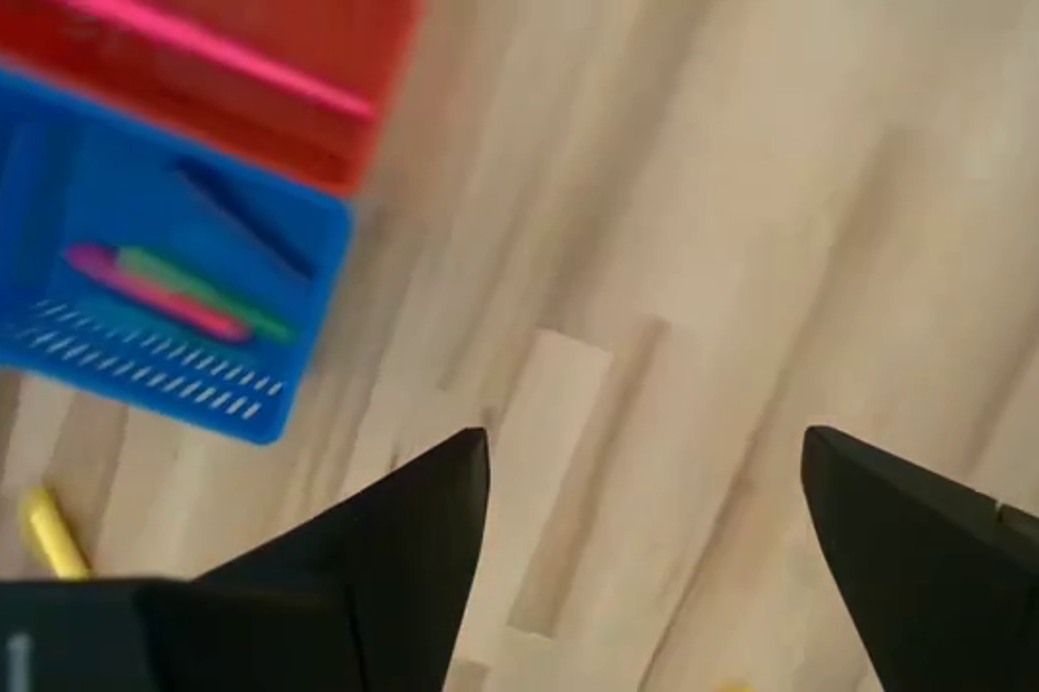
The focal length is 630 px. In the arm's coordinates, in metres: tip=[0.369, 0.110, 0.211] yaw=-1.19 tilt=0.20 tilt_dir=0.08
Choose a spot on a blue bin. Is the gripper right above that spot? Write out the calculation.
Blue bin: at (87, 179)
Going straight down, the gripper lands at: (591, 322)
Gap right in the image ≈ -0.237 m
Gap up in the image ≈ 0.071 m
Image right, in the arm's axes = (cos(yaw), sin(yaw)) = (cos(-1.19), sin(-1.19)) = (0.372, -0.928)
Image up, in the arm's axes = (-sin(yaw), cos(yaw)) = (0.928, 0.372)
Move = gap right × image right + gap up × image up = -0.237 × (0.372, -0.928) + 0.071 × (0.928, 0.372) = (-0.022, 0.246) m
Target = tip + move = (0.369, 0.110) + (-0.022, 0.246) = (0.347, 0.356) m
Length of the move = √((-0.022)² + 0.246²) = 0.247 m
Lined up (within 0.02 m)? 0.247 ≥ 0.02, so no
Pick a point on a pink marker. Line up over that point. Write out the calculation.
Pink marker: at (87, 258)
Going straight down, the gripper lands at: (591, 322)
Gap right in the image ≈ -0.237 m
Gap up in the image ≈ 0.035 m
Image right, in the arm's axes = (cos(yaw), sin(yaw)) = (cos(-1.19), sin(-1.19)) = (0.372, -0.928)
Image up, in the arm's axes = (-sin(yaw), cos(yaw)) = (0.928, 0.372)
Move = gap right × image right + gap up × image up = -0.237 × (0.372, -0.928) + 0.035 × (0.928, 0.372) = (-0.056, 0.233) m
Target = tip + move = (0.369, 0.110) + (-0.056, 0.233) = (0.313, 0.343) m
Length of the move = √((-0.056)² + 0.233²) = 0.240 m
Already lined up (within 0.02 m)? 0.240 ≥ 0.02, so no
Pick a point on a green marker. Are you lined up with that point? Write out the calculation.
Green marker: at (139, 262)
Going straight down, the gripper lands at: (591, 322)
Gap right in the image ≈ -0.213 m
Gap up in the image ≈ 0.033 m
Image right, in the arm's axes = (cos(yaw), sin(yaw)) = (cos(-1.19), sin(-1.19)) = (0.372, -0.928)
Image up, in the arm's axes = (-sin(yaw), cos(yaw)) = (0.928, 0.372)
Move = gap right × image right + gap up × image up = -0.213 × (0.372, -0.928) + 0.033 × (0.928, 0.372) = (-0.049, 0.210) m
Target = tip + move = (0.369, 0.110) + (-0.049, 0.210) = (0.320, 0.320) m
Length of the move = √((-0.049)² + 0.210²) = 0.216 m
Lined up (within 0.02 m)? 0.216 ≥ 0.02, so no
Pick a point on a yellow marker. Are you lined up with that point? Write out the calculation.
Yellow marker: at (45, 529)
Going straight down, the gripper lands at: (591, 322)
Gap right in the image ≈ -0.283 m
Gap up in the image ≈ -0.103 m
Image right, in the arm's axes = (cos(yaw), sin(yaw)) = (cos(-1.19), sin(-1.19)) = (0.372, -0.928)
Image up, in the arm's axes = (-sin(yaw), cos(yaw)) = (0.928, 0.372)
Move = gap right × image right + gap up × image up = -0.283 × (0.372, -0.928) + (-0.103) × (0.928, 0.372) = (-0.201, 0.224) m
Target = tip + move = (0.369, 0.110) + (-0.201, 0.224) = (0.168, 0.334) m
Length of the move = √((-0.201)² + 0.224²) = 0.301 m
Lined up (within 0.02 m)? 0.301 ≥ 0.02, so no
